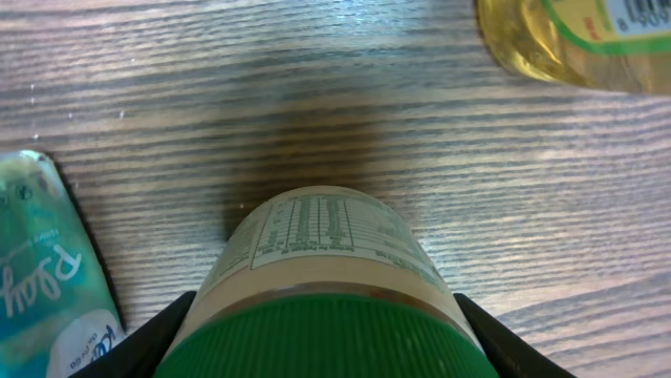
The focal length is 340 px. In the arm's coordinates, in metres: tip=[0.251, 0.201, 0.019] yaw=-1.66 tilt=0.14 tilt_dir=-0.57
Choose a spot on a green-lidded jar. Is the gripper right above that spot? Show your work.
Green-lidded jar: pixel (325, 302)
Where the gripper would land: (327, 262)
Error right in the image ≈ -0.002 m
Error up in the image ≈ 0.026 m (measured in the arm's xy plane; from this camera angle, the point appears below the landing spot)
Image right, in the arm's axes = (cos(yaw), sin(yaw)) = (cos(-1.66), sin(-1.66)) = (-0.089, -0.996)
Image up, in the arm's axes = (-sin(yaw), cos(yaw)) = (0.996, -0.089)
Move = error right * image right + error up * image up = -0.002 * (-0.089, -0.996) + 0.026 * (0.996, -0.089) = (0.026, 0.000) m
Target = tip + move = (0.251, 0.201) + (0.026, 0.000) = (0.277, 0.201) m
Length of the move = sqrt(0.026^2 + 0.000^2) = 0.026 m
Lined up (within 0.02 m)? 0.026 >= 0.02, so no
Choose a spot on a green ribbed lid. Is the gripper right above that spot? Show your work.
Green ribbed lid: pixel (316, 335)
Where the gripper would land: (327, 262)
Error right in the image ≈ -0.004 m
Error up in the image ≈ 0.025 m (measured in the arm's xy plane; from this camera angle, the point appears below the landing spot)
Image right, in the arm's axes = (cos(yaw), sin(yaw)) = (cos(-1.66), sin(-1.66)) = (-0.089, -0.996)
Image up, in the arm's axes = (-sin(yaw), cos(yaw)) = (0.996, -0.089)
Move = error right * image right + error up * image up = -0.004 * (-0.089, -0.996) + 0.025 * (0.996, -0.089) = (0.025, 0.002) m
Target = tip + move = (0.251, 0.201) + (0.025, 0.002) = (0.276, 0.203) m
Length of the move = sqrt(0.025^2 + 0.002^2) = 0.025 m
Lined up (within 0.02 m)? 0.025 >= 0.02, so no
